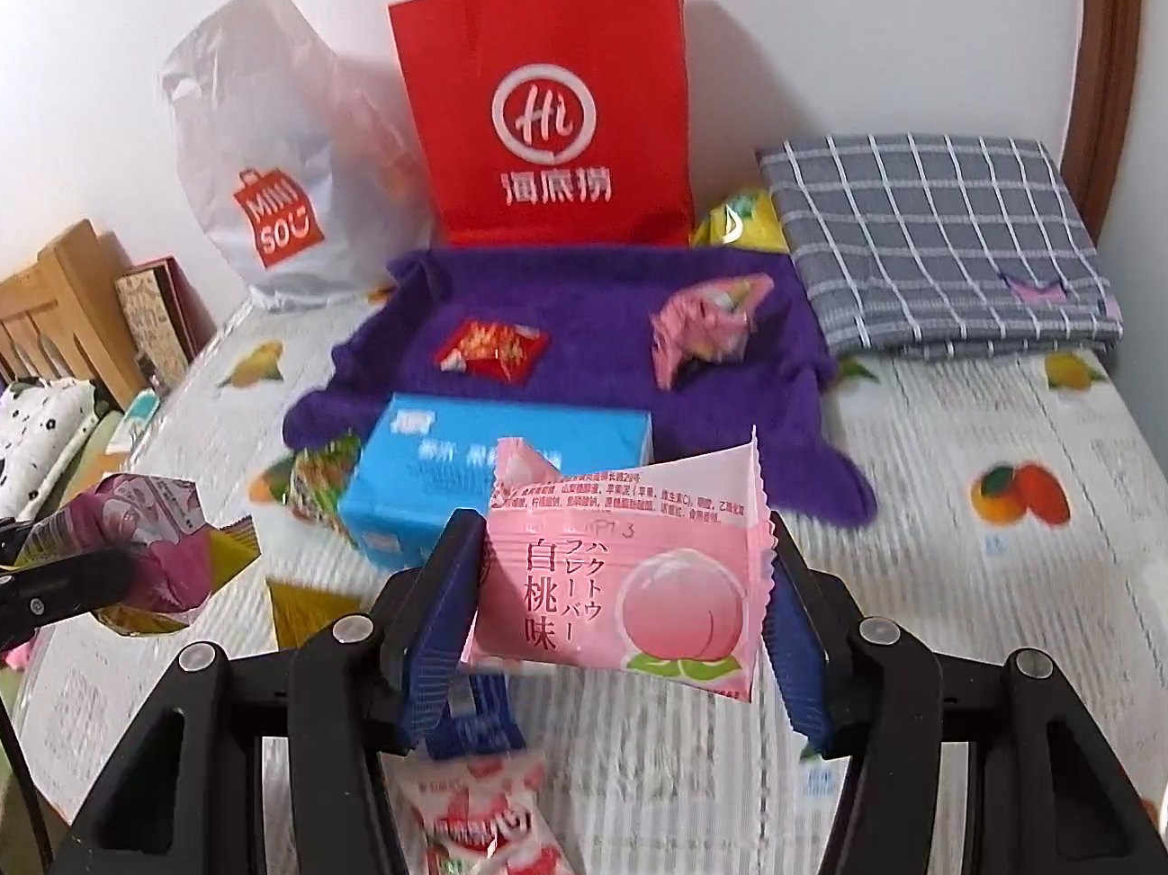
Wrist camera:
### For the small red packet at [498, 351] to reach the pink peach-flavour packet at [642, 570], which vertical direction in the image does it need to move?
Down.

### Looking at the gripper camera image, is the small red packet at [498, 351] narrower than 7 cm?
Yes.

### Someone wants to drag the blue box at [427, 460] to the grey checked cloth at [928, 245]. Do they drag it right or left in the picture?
Right.

